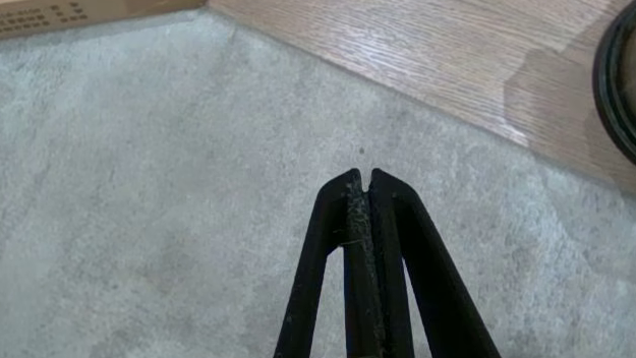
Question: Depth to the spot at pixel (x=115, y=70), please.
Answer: 75.1 centimetres.

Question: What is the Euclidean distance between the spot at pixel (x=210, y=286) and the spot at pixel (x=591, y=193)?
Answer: 41.6 centimetres.

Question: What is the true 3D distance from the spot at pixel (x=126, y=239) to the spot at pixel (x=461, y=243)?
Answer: 35.6 centimetres.

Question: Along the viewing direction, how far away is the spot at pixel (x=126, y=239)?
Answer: 70.6 centimetres.

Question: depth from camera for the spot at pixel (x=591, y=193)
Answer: 70.8 centimetres.

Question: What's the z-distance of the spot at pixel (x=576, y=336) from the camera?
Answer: 67.2 centimetres.

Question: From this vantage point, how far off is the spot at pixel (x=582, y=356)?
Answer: 66.7 centimetres.

